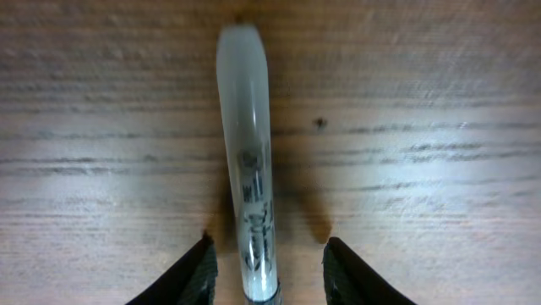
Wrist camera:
The spot at (231, 286) is at a depth of 11.2 cm.
The spot at (442, 169) and the spot at (501, 238) are 4.7 cm apart.
Straight-line distance, the spot at (474, 210) to the spot at (231, 286): 9.5 cm.
From the spot at (474, 139) to the spot at (67, 97) it is 11.2 cm.
Along the camera's viewing axis, the spot at (474, 210) is 9.4 cm out.
From where the picture was taken, the spot at (442, 169) is about 8.5 cm away.
The spot at (151, 30) is at a depth of 6.1 cm.
Looking through the camera, the spot at (501, 238) is about 10.3 cm away.
